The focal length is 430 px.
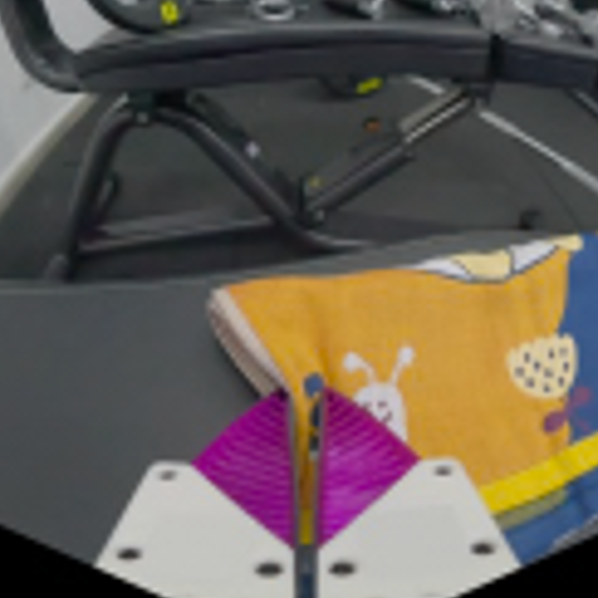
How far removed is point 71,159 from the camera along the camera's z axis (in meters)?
1.386

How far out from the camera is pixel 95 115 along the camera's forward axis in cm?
163.6

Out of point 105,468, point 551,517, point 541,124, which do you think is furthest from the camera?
point 541,124

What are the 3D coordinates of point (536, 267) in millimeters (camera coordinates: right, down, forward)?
(145, -15, 235)

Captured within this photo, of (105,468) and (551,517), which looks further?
(105,468)

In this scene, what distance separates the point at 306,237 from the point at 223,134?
0.904 ft

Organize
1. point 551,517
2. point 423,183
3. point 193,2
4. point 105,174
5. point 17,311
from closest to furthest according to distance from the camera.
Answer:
point 551,517 → point 17,311 → point 193,2 → point 105,174 → point 423,183

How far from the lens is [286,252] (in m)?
1.012

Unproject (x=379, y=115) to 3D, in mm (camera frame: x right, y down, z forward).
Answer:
(340, -760, 1657)

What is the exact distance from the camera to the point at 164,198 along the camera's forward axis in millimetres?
1251

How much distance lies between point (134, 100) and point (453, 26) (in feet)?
1.823

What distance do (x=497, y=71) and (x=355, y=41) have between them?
262 mm

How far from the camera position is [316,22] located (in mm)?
506

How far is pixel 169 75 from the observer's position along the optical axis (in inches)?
20.53

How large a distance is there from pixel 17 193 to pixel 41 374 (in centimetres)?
138.6

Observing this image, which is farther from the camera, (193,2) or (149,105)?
(149,105)

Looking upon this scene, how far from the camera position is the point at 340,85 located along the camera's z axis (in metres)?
1.708

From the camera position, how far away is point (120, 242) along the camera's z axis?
96.8 centimetres

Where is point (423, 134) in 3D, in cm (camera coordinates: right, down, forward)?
(23.7, -30.4, 74.3)

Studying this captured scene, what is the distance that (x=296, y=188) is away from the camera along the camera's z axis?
887mm

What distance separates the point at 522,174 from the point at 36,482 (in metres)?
1.612

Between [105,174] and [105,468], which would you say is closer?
[105,468]

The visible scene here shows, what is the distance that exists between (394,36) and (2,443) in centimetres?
63.5
